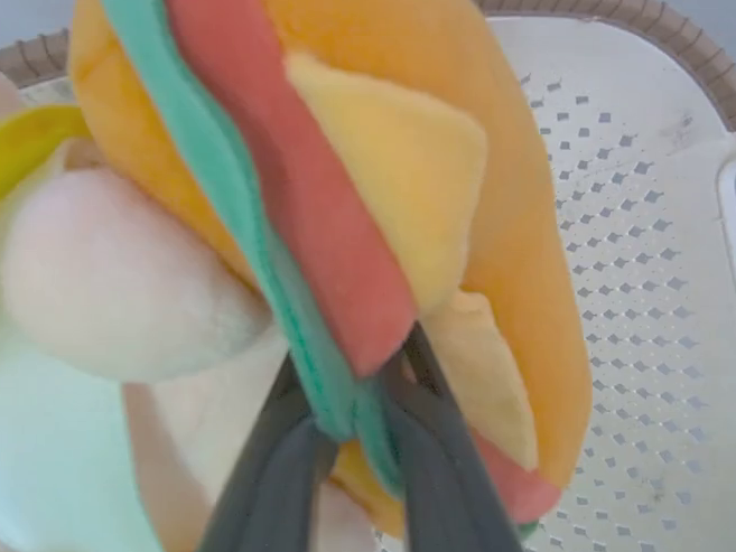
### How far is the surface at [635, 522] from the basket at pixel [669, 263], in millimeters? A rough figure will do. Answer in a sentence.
The 3D distance between the surface at [635, 522] and the basket at pixel [669, 263] comes to 113 mm.

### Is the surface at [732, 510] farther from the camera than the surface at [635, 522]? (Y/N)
N.

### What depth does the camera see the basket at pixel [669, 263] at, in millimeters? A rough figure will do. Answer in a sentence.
The basket at pixel [669, 263] is at a depth of 238 mm.

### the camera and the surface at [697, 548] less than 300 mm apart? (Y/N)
Y.

